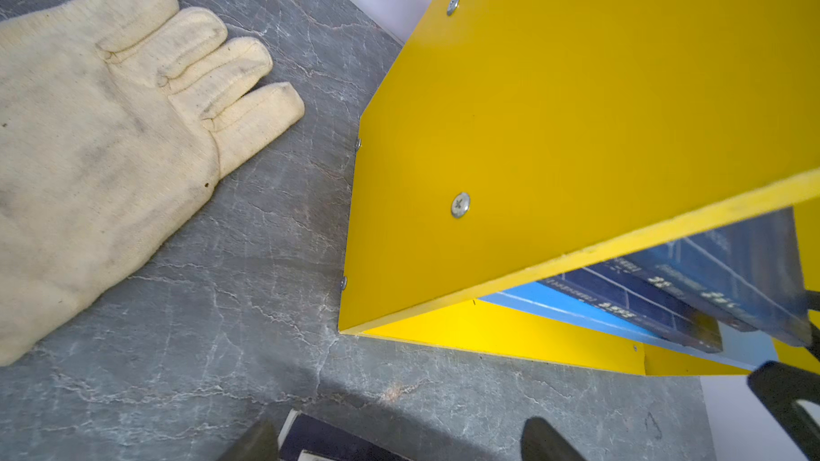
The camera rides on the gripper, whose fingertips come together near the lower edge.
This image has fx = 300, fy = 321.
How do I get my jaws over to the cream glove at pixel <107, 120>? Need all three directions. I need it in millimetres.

It's 171 mm left, 79 mm up and 141 mm forward.

